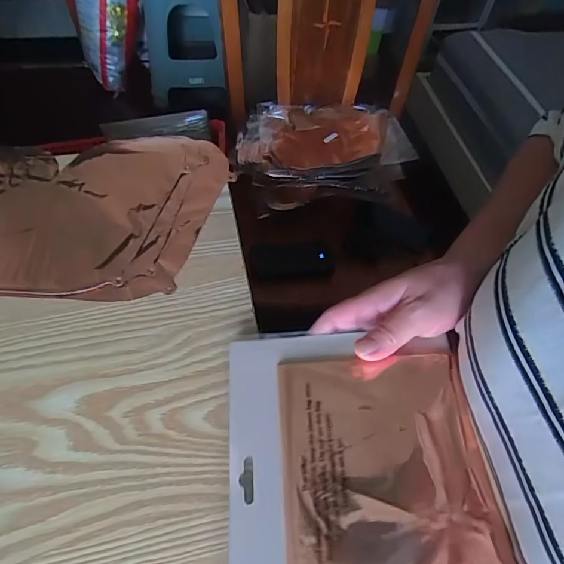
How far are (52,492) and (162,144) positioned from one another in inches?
14.52

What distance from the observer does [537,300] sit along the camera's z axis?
20.9 cm

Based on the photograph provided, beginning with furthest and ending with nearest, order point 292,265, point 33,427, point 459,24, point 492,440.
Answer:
1. point 459,24
2. point 292,265
3. point 33,427
4. point 492,440

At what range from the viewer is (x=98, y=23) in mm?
1693

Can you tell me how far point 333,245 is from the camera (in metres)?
0.810

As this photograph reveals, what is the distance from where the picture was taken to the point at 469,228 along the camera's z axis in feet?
1.116

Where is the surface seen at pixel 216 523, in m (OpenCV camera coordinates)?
(-0.043, 0.159, 0.264)

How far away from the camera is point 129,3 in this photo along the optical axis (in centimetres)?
169.3

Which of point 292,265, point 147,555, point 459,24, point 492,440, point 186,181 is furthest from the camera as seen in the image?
point 459,24

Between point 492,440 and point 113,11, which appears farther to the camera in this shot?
point 113,11

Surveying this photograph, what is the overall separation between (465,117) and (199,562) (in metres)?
1.701

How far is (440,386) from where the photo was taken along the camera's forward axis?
27.6cm

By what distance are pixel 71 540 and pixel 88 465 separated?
4.4 cm

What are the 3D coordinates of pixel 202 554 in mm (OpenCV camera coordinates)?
(-51, 173, 255)

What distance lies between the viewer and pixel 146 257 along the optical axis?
374mm

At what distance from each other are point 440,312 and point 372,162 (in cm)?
57.3

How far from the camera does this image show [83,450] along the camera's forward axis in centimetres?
28.5

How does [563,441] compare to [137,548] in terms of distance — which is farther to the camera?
[137,548]

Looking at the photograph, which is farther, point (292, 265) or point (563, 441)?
point (292, 265)

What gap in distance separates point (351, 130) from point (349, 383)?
2.295ft

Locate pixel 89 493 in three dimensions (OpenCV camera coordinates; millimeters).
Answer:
(-130, 143, 271)

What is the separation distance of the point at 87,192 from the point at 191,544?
0.345 meters

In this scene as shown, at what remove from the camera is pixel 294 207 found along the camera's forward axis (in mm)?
804
